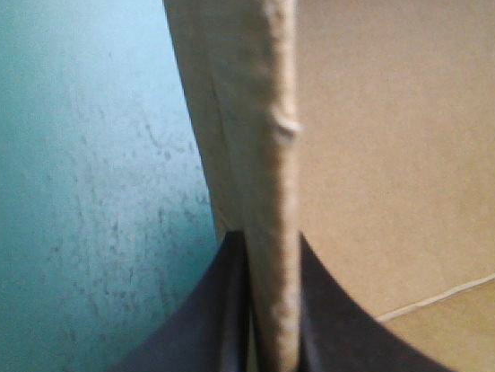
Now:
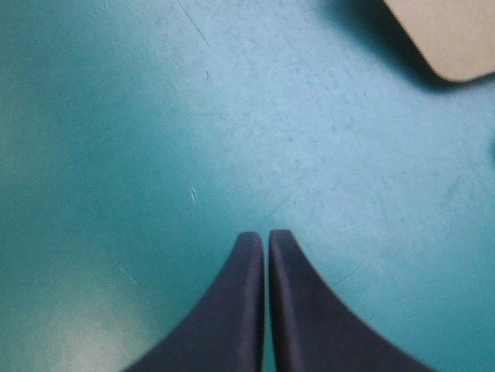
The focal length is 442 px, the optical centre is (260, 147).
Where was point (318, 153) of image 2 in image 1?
out of view
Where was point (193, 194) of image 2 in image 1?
out of view
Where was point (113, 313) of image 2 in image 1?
out of view
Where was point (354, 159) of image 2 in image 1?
out of view
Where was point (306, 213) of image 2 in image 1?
out of view
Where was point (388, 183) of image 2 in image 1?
out of view
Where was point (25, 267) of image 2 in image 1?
out of view
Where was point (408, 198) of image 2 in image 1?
out of view
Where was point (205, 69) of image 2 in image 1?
out of view
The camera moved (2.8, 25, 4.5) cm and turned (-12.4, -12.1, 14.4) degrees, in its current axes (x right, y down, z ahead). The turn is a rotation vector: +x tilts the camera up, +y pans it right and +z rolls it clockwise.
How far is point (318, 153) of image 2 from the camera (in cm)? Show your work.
In image 1: out of view, so can't triangulate
Depth: about 25.3 cm
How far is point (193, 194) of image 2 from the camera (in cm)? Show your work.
In image 1: out of view, so can't triangulate
Depth: about 25.0 cm
